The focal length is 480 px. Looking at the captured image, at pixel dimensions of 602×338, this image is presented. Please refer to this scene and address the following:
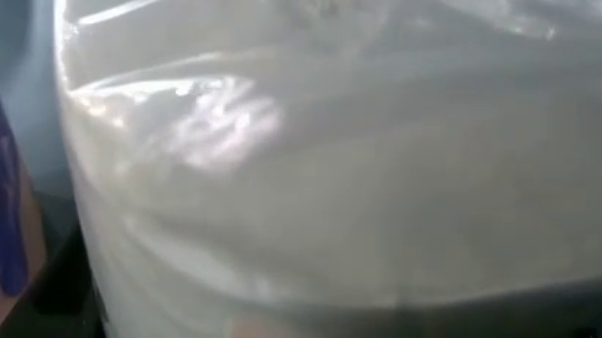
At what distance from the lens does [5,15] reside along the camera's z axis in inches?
14.15

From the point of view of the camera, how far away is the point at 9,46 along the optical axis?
0.335 metres

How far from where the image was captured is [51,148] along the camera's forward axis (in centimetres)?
28.0

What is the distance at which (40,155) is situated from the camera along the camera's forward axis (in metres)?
0.274
